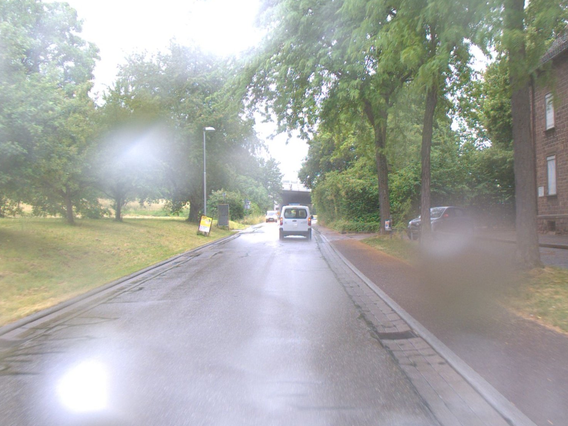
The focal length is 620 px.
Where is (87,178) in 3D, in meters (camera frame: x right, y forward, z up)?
(-7.43, 23.68, 1.23)

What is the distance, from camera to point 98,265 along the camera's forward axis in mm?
16649

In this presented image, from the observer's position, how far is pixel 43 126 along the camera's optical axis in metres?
15.9

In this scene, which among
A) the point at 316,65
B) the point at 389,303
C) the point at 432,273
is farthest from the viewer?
the point at 316,65

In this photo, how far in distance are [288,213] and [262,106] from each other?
229 inches

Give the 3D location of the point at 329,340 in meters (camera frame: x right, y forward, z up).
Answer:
(0.53, 7.22, -1.42)

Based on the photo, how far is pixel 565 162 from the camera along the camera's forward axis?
2990cm

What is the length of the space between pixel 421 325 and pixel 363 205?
3420cm

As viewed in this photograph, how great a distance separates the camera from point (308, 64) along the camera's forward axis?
1773 cm

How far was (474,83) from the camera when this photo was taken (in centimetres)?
3143

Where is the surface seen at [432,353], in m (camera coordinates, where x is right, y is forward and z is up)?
(1.60, 6.57, -1.44)

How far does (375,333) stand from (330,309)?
6.02 ft

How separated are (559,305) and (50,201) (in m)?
32.8

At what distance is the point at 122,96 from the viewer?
105 feet

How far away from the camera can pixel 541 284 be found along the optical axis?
1000 cm

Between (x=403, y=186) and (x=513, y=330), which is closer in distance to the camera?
(x=513, y=330)

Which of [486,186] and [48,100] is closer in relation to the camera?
[48,100]

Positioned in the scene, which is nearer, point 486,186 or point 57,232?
point 57,232

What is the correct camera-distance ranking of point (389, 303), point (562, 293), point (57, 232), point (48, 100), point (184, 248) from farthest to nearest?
point (184, 248) > point (57, 232) > point (48, 100) > point (389, 303) > point (562, 293)

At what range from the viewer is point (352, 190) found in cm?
4222

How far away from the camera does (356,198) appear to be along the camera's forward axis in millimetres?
42254

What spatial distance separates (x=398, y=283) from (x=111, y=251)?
10273 mm

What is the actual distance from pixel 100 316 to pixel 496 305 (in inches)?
234
